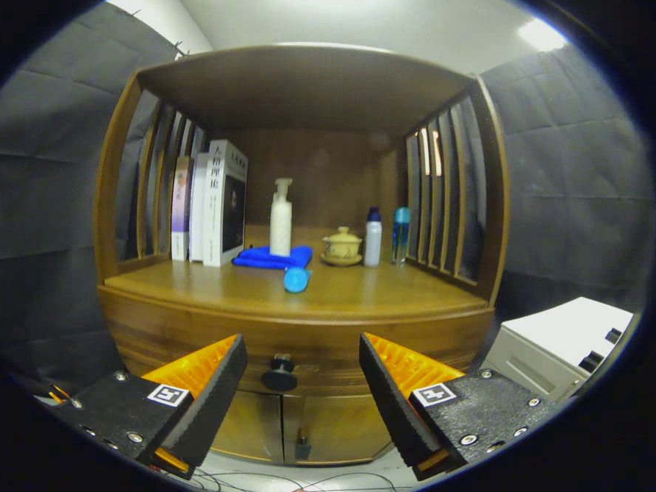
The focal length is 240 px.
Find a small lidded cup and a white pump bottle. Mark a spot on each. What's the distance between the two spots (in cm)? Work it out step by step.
Small lidded cup: at (343, 245), depth ≈ 47.5 cm
White pump bottle: at (281, 220), depth ≈ 48.8 cm
Offset across the image ≈ 13.7 cm
Depth offset = 48.8 − 47.5 = 1.3 cm
Straight-line distance = √(offset across the image² + depth offset²) = √(13.7² + 1.3²) = 13.8 cm
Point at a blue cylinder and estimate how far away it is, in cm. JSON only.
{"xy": [297, 279], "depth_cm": 30.6}
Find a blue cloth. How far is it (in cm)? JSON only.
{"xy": [267, 257], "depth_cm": 45.0}
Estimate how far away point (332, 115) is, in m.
0.466
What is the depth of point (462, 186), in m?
0.325
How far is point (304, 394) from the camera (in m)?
0.237
